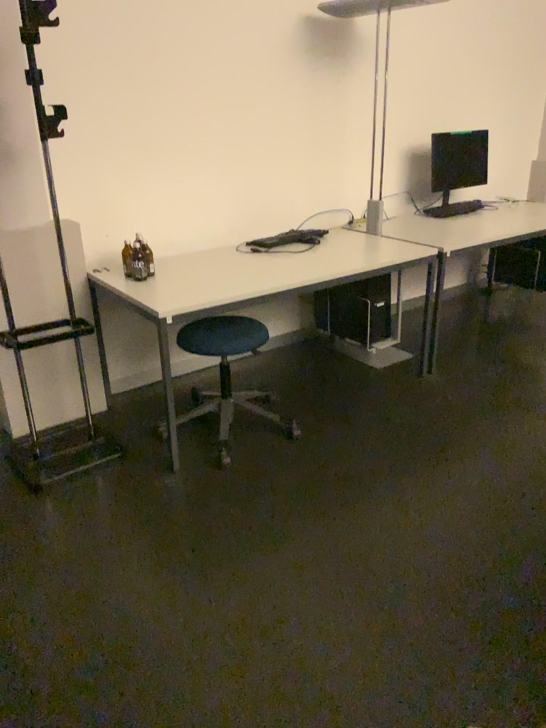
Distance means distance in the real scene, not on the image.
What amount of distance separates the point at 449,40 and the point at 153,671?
4025mm

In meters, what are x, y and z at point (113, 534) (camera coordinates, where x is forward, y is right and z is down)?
(2.20, -0.58, 0.65)

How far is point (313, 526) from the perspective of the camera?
2.23 metres

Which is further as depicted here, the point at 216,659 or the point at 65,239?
the point at 65,239

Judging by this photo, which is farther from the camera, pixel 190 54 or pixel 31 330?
pixel 190 54

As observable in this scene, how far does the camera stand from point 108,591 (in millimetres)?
1952

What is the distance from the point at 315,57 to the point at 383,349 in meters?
1.71

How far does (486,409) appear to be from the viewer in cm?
302

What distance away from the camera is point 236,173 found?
3373 mm

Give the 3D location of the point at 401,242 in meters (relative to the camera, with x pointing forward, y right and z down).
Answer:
(3.33, 0.71, -0.63)

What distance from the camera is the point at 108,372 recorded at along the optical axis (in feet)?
10.6

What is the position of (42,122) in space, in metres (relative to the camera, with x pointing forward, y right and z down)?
(2.50, -0.95, -0.97)

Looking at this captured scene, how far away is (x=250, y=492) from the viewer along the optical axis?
8.01 ft

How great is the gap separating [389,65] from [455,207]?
3.31 ft

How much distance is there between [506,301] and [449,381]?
1.48 metres

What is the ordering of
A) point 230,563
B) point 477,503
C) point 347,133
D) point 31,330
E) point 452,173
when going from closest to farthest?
point 230,563
point 477,503
point 31,330
point 347,133
point 452,173

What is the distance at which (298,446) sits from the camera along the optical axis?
9.06 ft

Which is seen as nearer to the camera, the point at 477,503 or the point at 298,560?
the point at 298,560

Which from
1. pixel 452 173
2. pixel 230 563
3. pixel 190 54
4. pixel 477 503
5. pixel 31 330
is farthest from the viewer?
pixel 452 173

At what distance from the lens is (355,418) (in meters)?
2.98

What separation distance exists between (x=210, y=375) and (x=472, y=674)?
2.04 m

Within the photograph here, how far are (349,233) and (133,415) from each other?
62.6 inches

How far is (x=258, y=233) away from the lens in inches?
141
